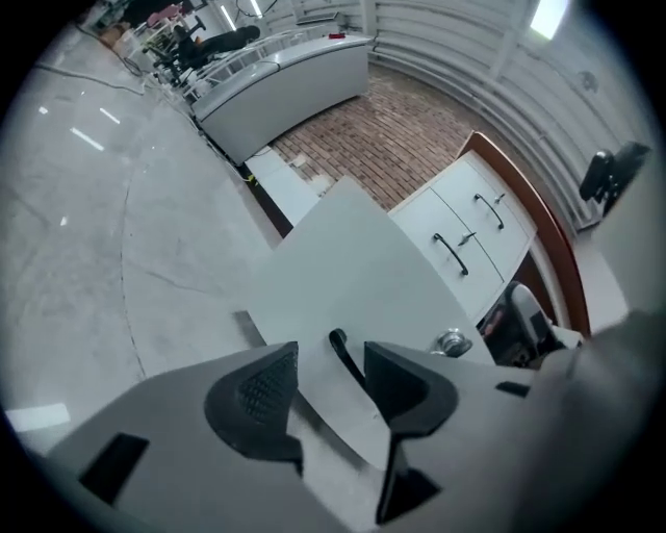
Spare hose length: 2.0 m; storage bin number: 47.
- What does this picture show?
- A wide-angle view from a gripper whose two dark fingertips are at the black handle of a white panel, in a workshop-like room with white cabinets.
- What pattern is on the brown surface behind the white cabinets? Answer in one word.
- Brick
- camera to the surface at column 440, row 250 distance pls
- 12.0 inches
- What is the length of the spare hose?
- 2.0 m
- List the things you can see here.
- Gripper fingers, a white panel with a black handle, white cabinets, a brick-patterned surface, a glossy floor and ceiling lights.
